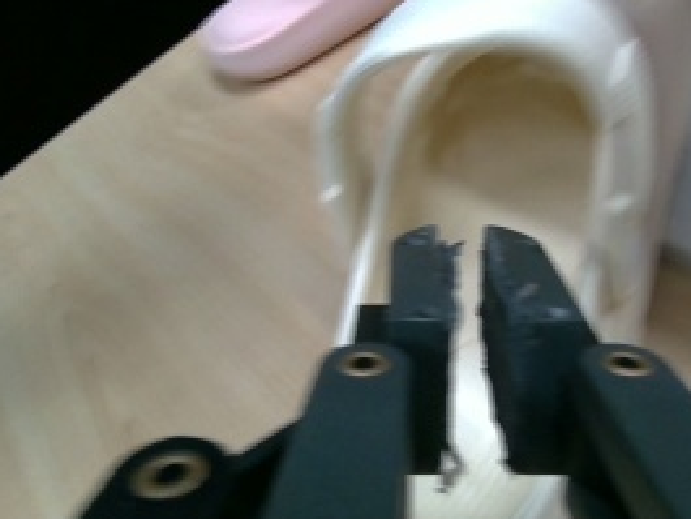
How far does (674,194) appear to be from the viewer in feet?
0.682

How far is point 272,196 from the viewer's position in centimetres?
31.1

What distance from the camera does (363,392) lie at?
6.8cm

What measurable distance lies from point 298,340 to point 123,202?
172 mm

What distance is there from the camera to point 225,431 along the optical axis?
24.1cm

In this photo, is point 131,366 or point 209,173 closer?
point 131,366

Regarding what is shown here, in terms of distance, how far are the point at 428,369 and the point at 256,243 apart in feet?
0.740

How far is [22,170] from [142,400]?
248 mm

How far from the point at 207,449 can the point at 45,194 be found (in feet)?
1.270

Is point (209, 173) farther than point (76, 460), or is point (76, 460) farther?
point (209, 173)

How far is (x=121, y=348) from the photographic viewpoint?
0.955ft

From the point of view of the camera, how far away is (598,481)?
6.6 centimetres

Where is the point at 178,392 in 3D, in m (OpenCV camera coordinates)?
(-0.072, 0.058, 0.262)

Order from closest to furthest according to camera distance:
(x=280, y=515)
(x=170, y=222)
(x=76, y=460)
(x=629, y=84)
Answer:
(x=280, y=515)
(x=629, y=84)
(x=76, y=460)
(x=170, y=222)

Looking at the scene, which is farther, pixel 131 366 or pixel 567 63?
pixel 131 366

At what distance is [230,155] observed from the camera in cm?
34.8

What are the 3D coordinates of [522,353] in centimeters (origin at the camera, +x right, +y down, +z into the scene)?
(2.4, 1.3, 7.6)

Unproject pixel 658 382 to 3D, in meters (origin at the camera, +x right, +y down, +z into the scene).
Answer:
(0.038, 0.015, 0.065)

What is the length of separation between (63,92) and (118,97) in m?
0.071

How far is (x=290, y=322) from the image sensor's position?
259 millimetres

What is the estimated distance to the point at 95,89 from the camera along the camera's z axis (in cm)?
49.4

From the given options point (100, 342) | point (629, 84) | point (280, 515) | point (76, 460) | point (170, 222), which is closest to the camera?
point (280, 515)

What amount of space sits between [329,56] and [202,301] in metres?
0.183
